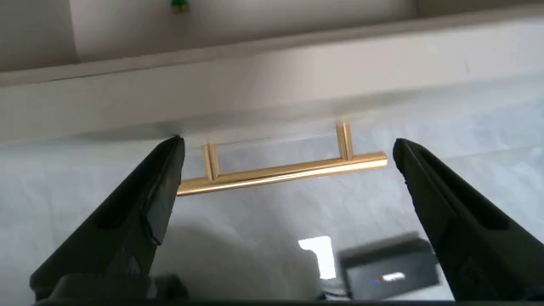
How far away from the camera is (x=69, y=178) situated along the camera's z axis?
2.157 ft

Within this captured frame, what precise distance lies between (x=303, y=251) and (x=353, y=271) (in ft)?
0.412

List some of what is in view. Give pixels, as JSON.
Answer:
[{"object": "gold handle", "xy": [280, 172]}]

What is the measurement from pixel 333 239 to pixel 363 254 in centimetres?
9.0

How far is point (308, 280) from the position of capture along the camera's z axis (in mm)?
689

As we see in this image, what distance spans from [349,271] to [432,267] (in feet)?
0.686

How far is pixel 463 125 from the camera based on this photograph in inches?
26.20

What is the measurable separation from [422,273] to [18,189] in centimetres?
99.9

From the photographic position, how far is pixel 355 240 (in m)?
0.674

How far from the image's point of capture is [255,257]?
0.660 m

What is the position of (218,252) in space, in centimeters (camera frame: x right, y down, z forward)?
(-12.7, 23.3, 65.2)

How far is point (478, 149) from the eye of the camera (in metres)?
0.666

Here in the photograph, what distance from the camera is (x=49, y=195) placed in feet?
2.170

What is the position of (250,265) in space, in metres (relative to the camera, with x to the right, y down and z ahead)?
(-0.052, 0.267, 0.661)

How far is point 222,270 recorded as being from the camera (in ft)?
2.151
